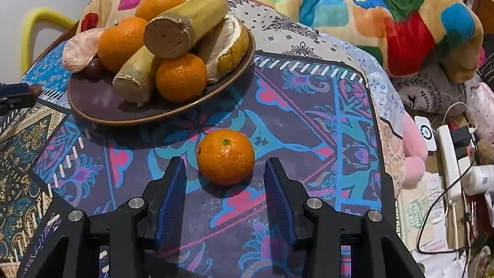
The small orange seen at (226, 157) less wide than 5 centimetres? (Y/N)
Y
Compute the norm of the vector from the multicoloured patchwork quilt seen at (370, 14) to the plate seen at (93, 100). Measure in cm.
Taking depth into account, the multicoloured patchwork quilt seen at (370, 14) and the plate seen at (93, 100) are 53.5 centimetres apart.
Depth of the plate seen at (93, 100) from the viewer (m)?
The distance from the camera to the plate seen at (93, 100) is 0.166 metres.
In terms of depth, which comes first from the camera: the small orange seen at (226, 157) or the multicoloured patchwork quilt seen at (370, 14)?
Comparing how far the small orange seen at (226, 157) and the multicoloured patchwork quilt seen at (370, 14) are from the camera, the nearer is the small orange.
